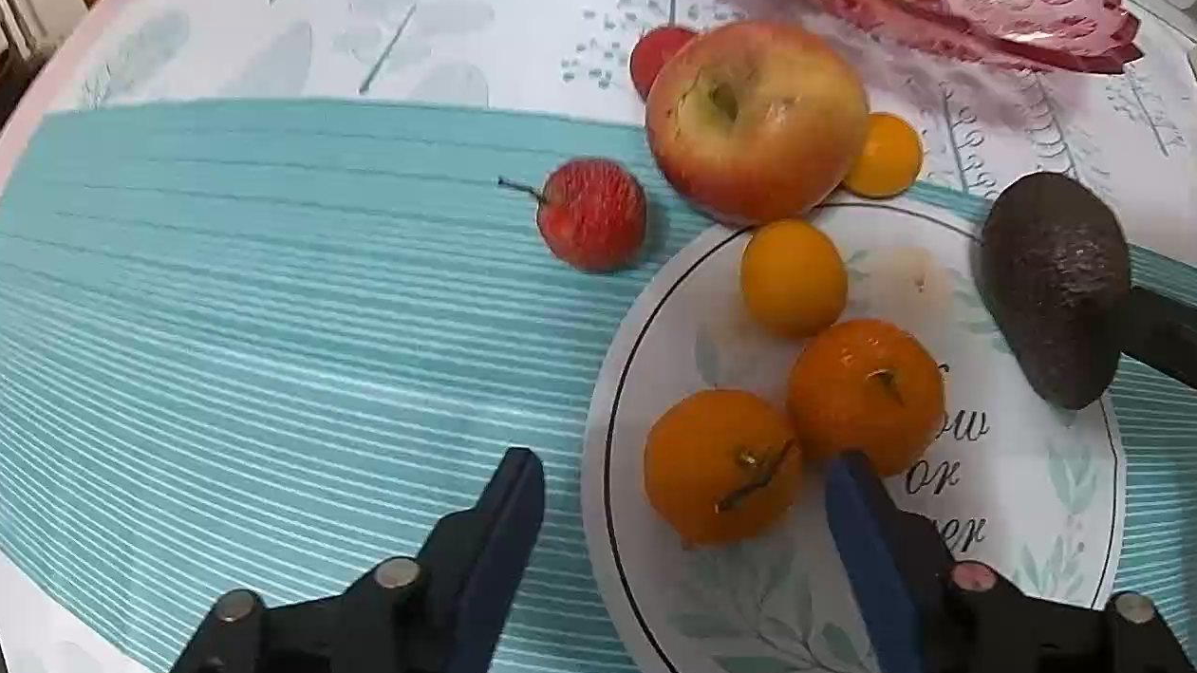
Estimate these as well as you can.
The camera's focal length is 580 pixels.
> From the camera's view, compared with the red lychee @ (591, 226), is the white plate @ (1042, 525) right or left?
right
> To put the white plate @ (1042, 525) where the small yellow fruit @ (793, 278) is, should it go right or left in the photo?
left
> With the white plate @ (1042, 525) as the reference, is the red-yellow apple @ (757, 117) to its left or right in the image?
left
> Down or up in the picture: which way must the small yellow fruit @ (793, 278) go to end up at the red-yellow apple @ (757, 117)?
up
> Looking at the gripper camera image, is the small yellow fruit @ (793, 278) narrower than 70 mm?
yes
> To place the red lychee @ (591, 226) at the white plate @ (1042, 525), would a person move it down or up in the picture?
down
